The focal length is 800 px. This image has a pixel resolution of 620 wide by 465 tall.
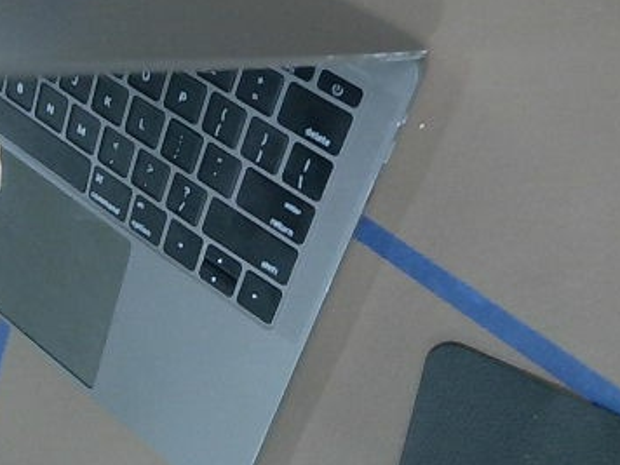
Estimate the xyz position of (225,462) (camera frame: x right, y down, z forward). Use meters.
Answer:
(-0.037, 0.100, 0.359)

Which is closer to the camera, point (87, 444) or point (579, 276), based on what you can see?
point (579, 276)

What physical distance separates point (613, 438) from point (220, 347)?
0.155 m

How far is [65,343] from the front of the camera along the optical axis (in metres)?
0.390

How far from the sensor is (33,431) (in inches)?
16.99

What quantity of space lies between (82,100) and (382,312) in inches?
6.11

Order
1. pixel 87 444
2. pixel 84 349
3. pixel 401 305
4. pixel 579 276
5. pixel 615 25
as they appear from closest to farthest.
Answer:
pixel 615 25 → pixel 579 276 → pixel 401 305 → pixel 84 349 → pixel 87 444

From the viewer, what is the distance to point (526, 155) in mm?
261

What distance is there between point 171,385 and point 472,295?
14.8 cm

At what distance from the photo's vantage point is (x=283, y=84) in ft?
0.948

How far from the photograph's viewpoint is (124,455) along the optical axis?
1.316 ft

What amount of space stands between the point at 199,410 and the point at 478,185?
0.539 ft

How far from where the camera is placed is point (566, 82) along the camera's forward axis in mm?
248

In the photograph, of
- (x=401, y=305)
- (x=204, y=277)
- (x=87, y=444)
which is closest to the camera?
(x=401, y=305)

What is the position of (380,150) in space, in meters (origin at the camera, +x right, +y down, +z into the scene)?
(0.025, -0.029, 0.284)

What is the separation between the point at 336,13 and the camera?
26.9 centimetres

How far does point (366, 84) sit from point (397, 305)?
8.3cm

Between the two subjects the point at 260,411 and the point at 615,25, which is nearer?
the point at 615,25

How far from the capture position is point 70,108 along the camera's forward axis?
34.4cm

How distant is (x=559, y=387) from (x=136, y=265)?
7.07 inches

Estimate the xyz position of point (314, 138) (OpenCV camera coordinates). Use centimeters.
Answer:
(0.2, -3.4, 29.0)

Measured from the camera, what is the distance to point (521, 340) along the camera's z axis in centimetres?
28.2

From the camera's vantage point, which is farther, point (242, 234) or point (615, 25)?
point (242, 234)
